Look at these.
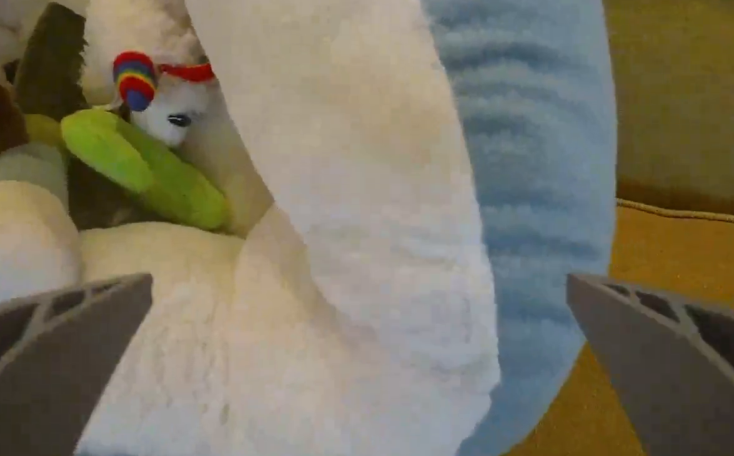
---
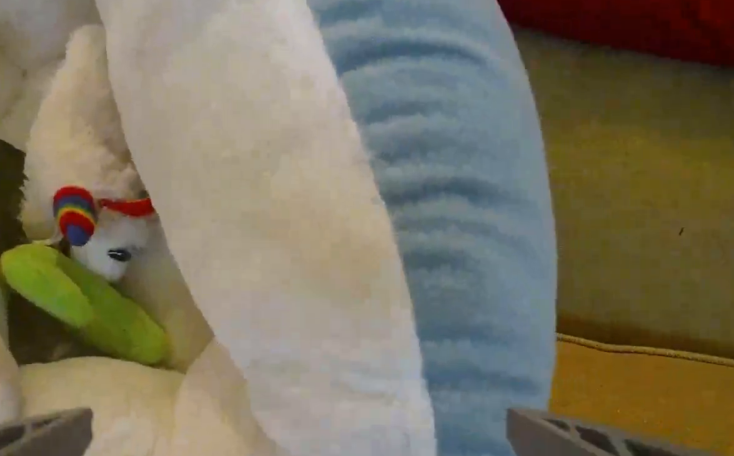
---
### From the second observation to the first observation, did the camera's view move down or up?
down

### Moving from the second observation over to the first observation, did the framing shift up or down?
down

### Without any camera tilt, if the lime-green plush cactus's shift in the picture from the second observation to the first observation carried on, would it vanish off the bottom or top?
top

